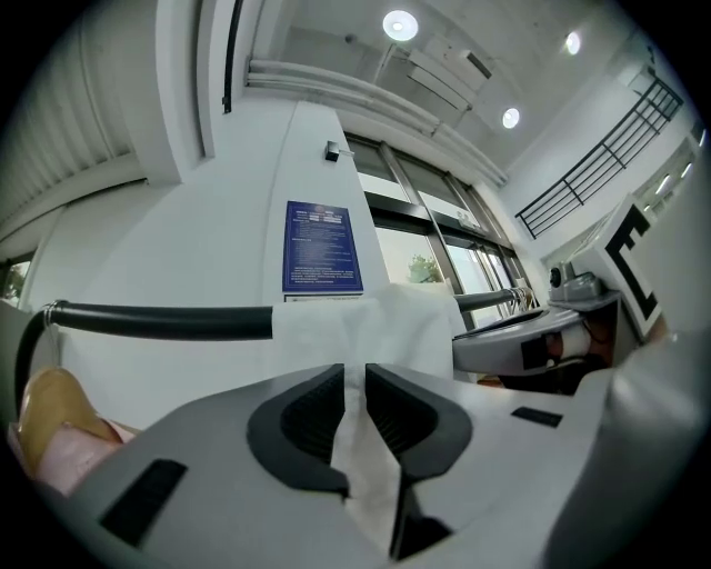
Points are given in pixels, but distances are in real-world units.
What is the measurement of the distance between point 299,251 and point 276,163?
2.147ft

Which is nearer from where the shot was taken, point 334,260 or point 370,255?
point 334,260

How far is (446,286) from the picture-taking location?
1356 mm

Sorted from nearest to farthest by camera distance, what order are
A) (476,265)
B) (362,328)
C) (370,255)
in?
(362,328)
(370,255)
(476,265)

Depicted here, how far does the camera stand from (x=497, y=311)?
5.091ft

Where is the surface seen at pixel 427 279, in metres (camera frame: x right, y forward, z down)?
(0.617, 1.382, -0.040)

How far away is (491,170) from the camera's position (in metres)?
3.07

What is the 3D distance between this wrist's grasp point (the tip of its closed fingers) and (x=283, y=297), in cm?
48.3

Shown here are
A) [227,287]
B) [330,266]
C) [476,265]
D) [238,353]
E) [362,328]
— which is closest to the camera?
[362,328]

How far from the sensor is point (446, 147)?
8.462 ft

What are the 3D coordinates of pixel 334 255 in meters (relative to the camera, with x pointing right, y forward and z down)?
(-0.083, 0.665, -0.117)

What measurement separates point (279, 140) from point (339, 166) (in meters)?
0.51

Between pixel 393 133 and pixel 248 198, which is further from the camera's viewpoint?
pixel 393 133

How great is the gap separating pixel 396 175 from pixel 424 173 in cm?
121.3

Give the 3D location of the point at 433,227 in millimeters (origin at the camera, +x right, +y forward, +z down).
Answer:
(778, 1534, -566)

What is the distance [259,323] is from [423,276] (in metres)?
1.44

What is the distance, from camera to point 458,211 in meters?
1.91

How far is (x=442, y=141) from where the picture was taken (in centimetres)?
248.0

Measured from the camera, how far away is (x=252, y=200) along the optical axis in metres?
0.65

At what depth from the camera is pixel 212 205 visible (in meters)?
0.57

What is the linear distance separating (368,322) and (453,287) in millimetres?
1500

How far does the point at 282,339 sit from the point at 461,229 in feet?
7.46

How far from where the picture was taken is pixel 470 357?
107 mm

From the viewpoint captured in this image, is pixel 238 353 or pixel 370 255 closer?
pixel 238 353

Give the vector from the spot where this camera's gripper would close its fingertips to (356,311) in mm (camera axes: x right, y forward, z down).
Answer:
(-8, 16, -32)

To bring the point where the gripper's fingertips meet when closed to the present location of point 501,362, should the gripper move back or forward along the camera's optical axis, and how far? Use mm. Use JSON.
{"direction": "back", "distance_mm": 28}

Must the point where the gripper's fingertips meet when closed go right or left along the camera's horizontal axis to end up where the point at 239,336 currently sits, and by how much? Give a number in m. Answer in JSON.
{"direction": "left", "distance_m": 0.087}
